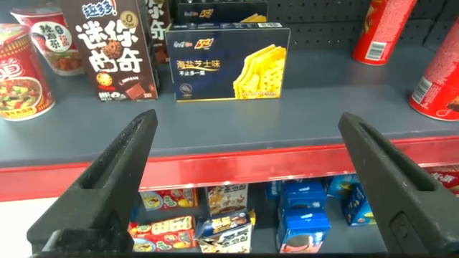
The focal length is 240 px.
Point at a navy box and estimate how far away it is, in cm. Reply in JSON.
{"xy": [230, 64], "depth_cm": 30.0}
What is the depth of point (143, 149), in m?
0.109
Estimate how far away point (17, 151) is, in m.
0.248
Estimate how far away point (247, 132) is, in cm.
28.4
